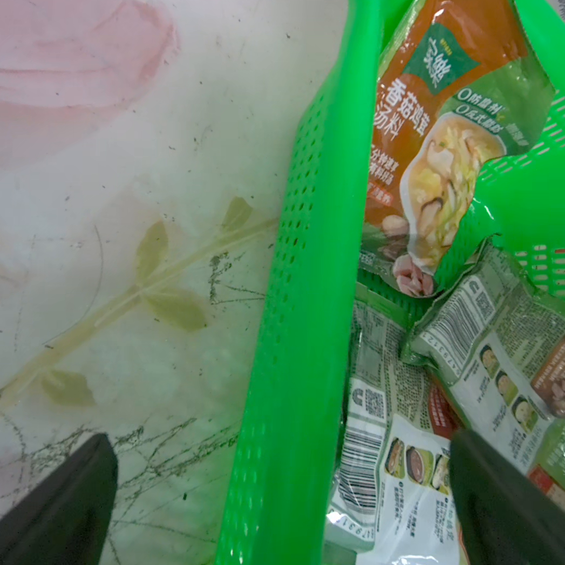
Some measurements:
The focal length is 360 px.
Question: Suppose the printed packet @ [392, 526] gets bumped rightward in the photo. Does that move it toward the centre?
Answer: no

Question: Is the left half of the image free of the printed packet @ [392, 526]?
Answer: yes

